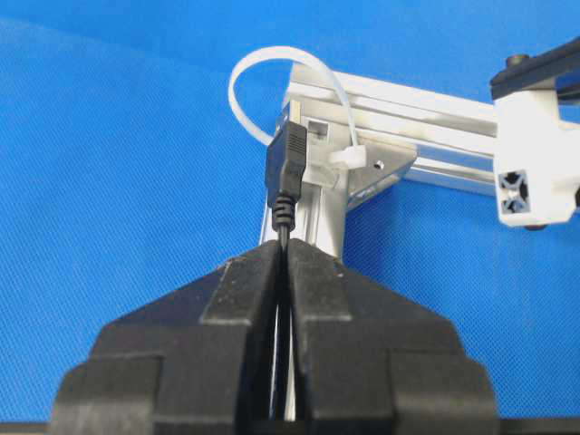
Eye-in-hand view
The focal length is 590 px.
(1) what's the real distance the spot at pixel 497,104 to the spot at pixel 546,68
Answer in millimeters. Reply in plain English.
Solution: Around 17 mm.
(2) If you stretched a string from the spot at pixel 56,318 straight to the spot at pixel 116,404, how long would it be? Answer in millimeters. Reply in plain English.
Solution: Best guess: 148 mm.
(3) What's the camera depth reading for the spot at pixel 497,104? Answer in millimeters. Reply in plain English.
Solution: I'd say 143 mm.
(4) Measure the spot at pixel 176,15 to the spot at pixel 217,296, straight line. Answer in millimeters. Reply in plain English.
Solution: Approximately 221 mm.
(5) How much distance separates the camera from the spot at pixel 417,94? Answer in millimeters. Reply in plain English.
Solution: 254 mm, roughly.
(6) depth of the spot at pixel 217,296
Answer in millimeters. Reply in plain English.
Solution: Maybe 110 mm.
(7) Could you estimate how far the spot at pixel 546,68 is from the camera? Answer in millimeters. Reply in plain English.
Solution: That's 127 mm.
